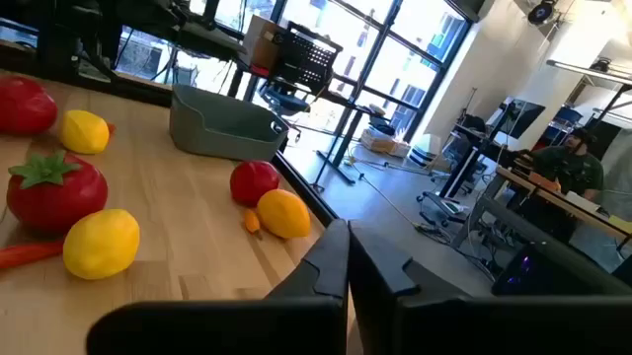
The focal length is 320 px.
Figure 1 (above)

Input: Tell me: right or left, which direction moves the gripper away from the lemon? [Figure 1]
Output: right
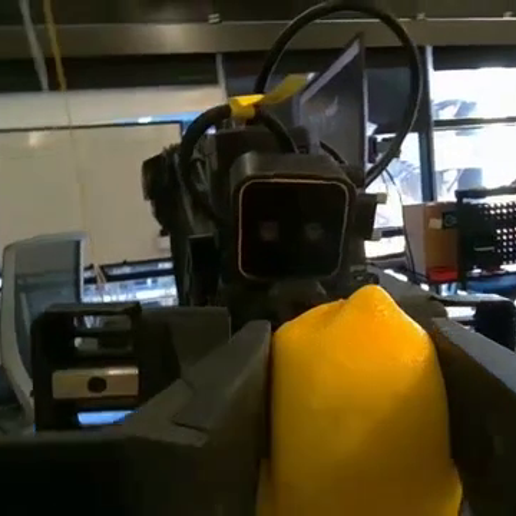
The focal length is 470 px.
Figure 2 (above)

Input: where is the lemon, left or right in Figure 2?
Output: right
